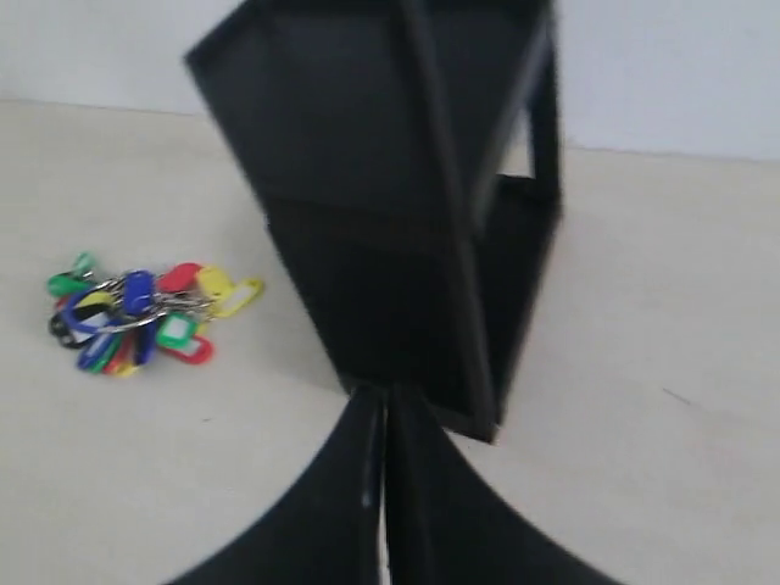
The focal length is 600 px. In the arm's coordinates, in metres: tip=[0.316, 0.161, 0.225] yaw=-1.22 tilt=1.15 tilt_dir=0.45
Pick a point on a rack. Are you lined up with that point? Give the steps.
Rack: at (402, 207)
Spot straight below the gripper: below the image
Offset right in the image ≈ -0.004 m
Offset up in the image ≈ 0.142 m
Image right, in the arm's axes = (cos(yaw), sin(yaw)) = (cos(-1.22), sin(-1.22)) = (0.344, -0.939)
Image up, in the arm's axes = (-sin(yaw), cos(yaw)) = (0.939, 0.344)
Move = offset right × image right + offset up × image up = -0.004 × (0.344, -0.939) + 0.142 × (0.939, 0.344) = (0.132, 0.053) m
Target = tip + move = (0.316, 0.161) + (0.132, 0.053) = (0.448, 0.214) m
Distance to move = √(0.132² + 0.053²) = 0.142 m
Lined up (within 0.02 m)? 0.142 ≥ 0.02, so no
